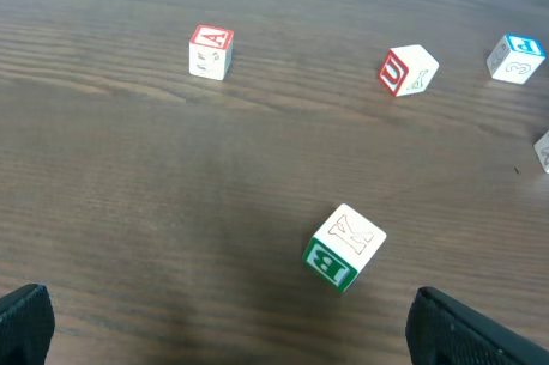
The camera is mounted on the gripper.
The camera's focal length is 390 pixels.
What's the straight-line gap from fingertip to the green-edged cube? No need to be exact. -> 125 mm away.
